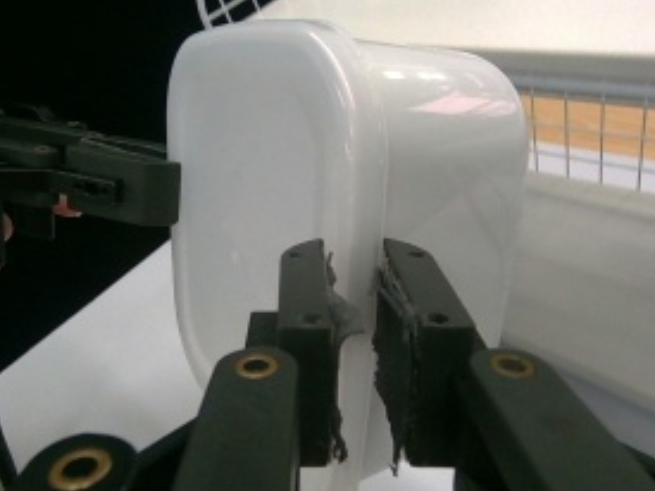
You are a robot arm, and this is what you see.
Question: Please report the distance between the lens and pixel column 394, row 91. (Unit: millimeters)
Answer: about 136 mm

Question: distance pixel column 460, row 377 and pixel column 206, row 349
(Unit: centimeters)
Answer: about 13.5 cm

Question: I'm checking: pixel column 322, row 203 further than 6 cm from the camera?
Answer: yes

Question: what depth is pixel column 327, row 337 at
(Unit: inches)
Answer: about 2.9 in

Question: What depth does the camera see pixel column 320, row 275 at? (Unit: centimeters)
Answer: about 9.3 cm

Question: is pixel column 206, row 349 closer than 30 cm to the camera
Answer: yes

